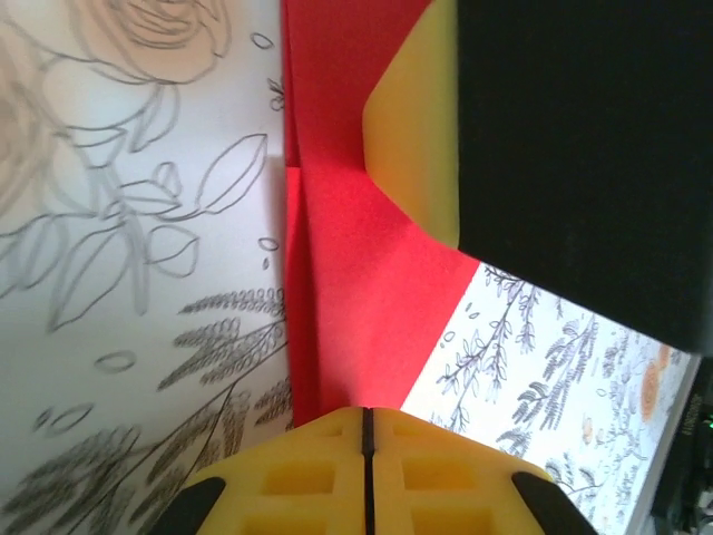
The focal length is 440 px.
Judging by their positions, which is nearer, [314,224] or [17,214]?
[17,214]

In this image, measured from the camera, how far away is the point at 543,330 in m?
0.176

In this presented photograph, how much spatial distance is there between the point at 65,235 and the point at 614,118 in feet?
0.250

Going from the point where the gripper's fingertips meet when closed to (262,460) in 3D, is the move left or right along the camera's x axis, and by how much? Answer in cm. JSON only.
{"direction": "left", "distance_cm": 1.7}

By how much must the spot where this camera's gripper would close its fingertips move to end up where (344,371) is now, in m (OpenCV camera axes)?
(-0.005, -0.010, 0.009)

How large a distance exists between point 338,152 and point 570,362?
158 millimetres

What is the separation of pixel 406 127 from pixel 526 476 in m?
0.057

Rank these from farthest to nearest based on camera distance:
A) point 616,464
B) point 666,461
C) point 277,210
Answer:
point 666,461 → point 616,464 → point 277,210

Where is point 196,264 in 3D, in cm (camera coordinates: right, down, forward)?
(-3.0, -0.1, 7.9)

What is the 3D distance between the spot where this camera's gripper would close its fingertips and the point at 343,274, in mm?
34

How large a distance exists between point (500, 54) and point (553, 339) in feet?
0.507

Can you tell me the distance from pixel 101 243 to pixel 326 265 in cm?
4.4

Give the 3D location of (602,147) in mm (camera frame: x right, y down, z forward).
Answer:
(28, -14, 49)

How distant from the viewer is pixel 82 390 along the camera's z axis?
68 millimetres

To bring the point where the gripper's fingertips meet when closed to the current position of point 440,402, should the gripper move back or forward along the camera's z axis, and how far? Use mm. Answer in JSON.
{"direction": "forward", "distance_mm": 37}

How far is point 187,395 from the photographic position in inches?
3.13

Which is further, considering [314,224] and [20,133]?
[314,224]

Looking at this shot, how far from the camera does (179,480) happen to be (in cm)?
7.9

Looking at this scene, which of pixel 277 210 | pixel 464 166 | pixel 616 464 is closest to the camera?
pixel 464 166

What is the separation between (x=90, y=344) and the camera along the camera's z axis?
69 millimetres

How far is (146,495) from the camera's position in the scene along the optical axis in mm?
75

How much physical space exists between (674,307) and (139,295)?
0.077 meters

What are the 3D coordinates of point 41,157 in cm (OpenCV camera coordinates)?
(-4.7, -1.6, 6.3)

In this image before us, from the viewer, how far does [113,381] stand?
2.80 inches

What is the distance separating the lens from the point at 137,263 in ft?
0.239

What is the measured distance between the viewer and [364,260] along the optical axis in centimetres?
10.1
